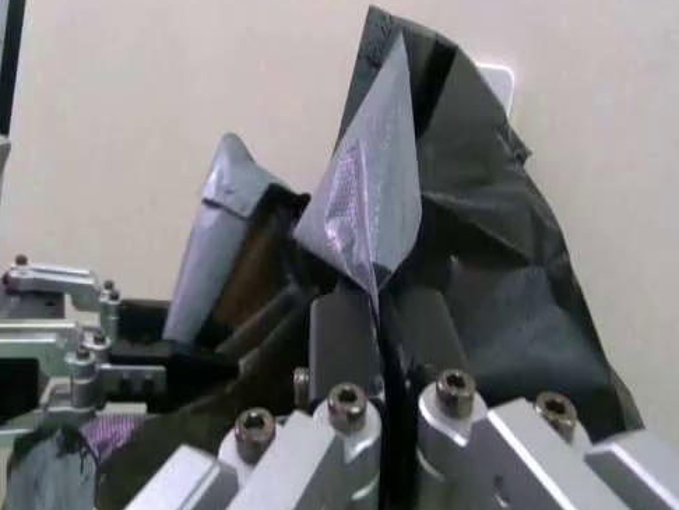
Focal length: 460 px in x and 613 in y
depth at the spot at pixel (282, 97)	42.4 cm.
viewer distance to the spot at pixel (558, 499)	6.4 cm.
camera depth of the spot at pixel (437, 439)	8.5 cm.
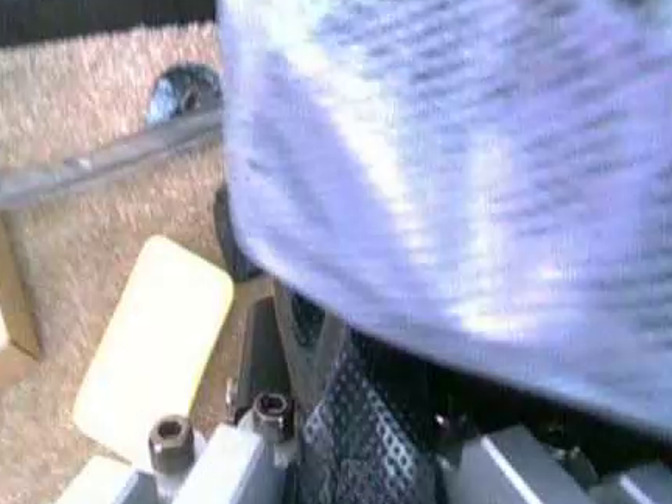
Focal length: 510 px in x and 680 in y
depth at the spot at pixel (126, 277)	35.5 cm.
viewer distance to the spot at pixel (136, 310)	33.0 cm.
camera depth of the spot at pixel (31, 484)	30.5 cm.
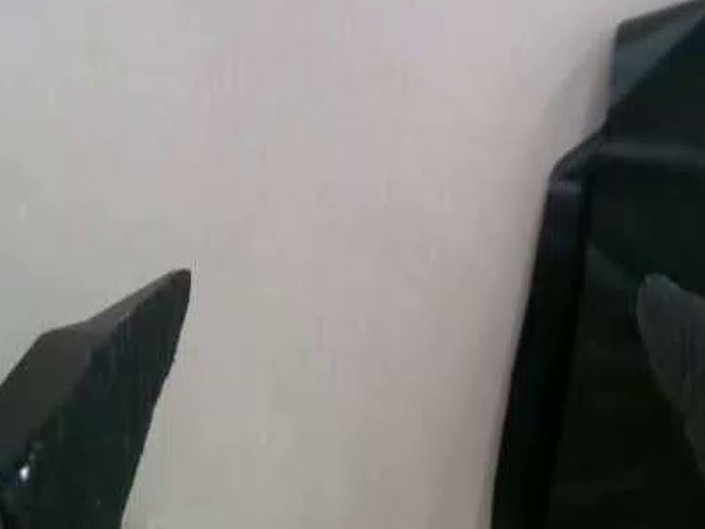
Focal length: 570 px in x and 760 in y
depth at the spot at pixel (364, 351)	45.9 cm.
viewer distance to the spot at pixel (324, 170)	40.7 cm.
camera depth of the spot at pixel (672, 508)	42.2 cm.
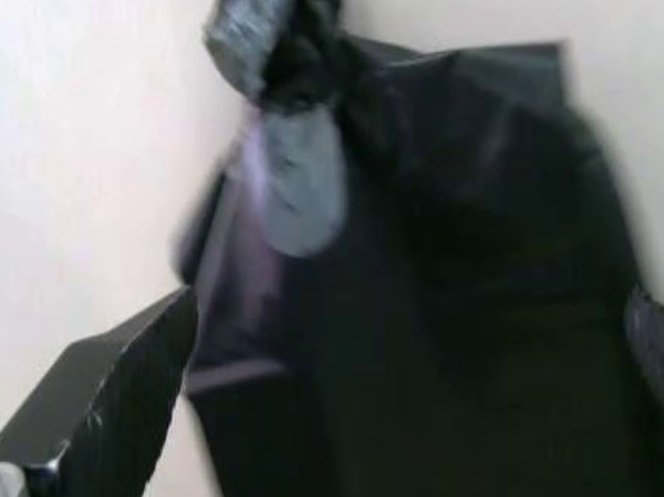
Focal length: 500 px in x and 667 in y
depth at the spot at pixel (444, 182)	25.3 cm.
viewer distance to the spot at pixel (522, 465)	26.4 cm.
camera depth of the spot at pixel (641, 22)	24.0 cm.
